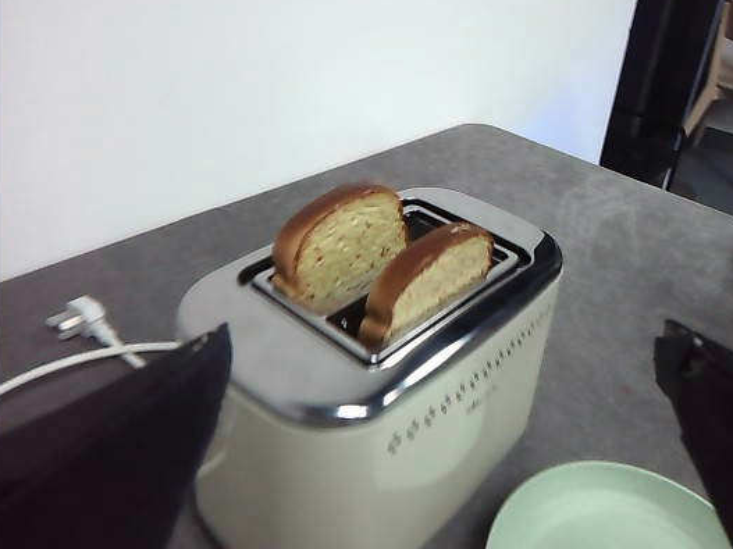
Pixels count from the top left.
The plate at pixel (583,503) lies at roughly 469 mm from the camera.
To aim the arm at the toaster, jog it 49 mm to the left and 145 mm down.
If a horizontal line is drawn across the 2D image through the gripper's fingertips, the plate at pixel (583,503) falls below it.
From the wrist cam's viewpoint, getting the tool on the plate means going down.
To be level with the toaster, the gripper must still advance 140 mm.
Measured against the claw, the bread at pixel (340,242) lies left.
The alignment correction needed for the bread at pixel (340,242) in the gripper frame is 68 mm to the left and 85 mm down.
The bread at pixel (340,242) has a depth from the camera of 403 mm.
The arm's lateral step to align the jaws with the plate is 101 mm to the right.
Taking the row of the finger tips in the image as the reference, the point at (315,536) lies below it.
